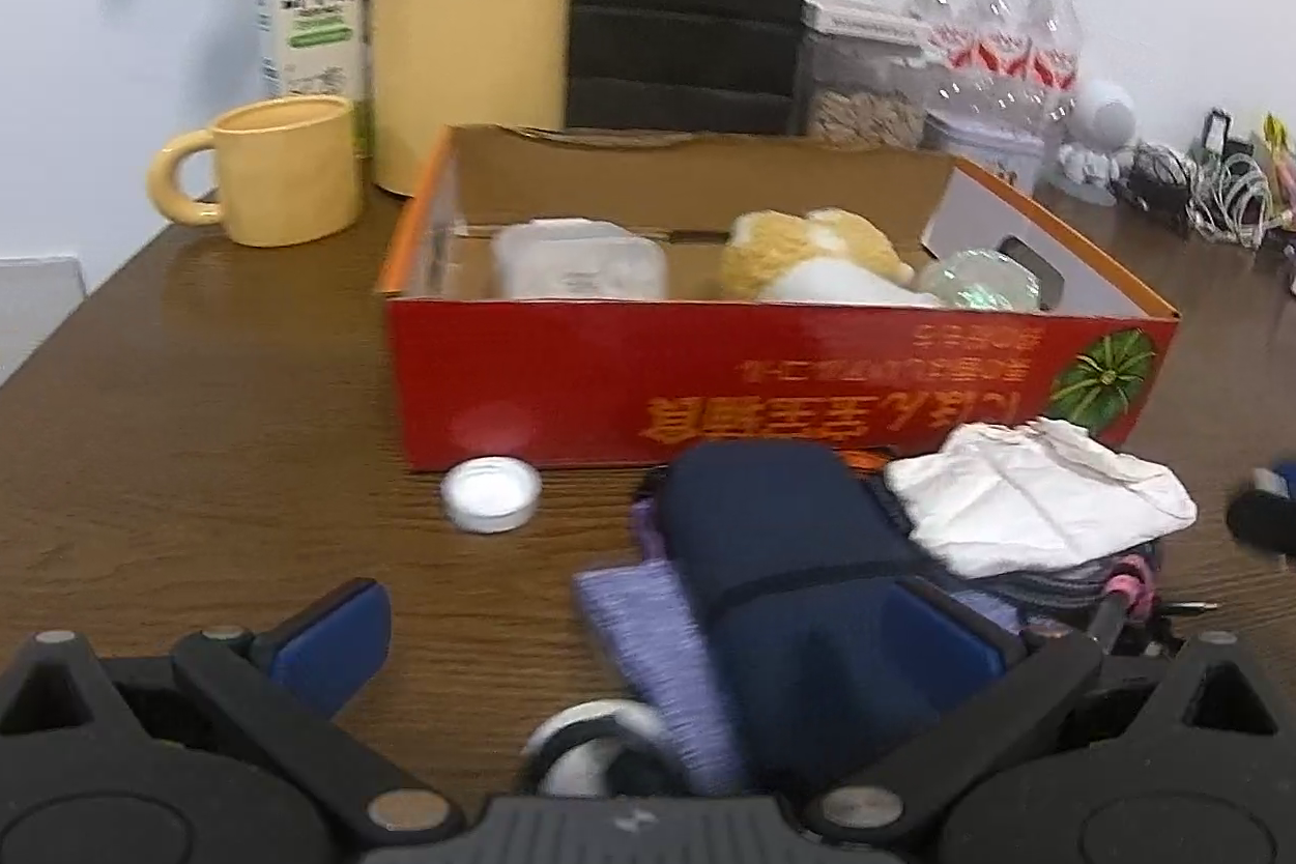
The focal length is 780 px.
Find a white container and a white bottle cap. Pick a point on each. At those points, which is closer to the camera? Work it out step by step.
White container: at (1007, 152), depth ≈ 61.5 cm
White bottle cap: at (489, 494), depth ≈ 25.3 cm
Depths: 25.3 < 61.5
Answer: white bottle cap
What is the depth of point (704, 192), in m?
0.459
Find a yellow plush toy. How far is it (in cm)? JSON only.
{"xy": [829, 255], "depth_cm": 33.7}
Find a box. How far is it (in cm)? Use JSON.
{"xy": [547, 381], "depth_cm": 25.5}
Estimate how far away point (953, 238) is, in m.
0.462
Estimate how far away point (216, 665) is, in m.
0.081
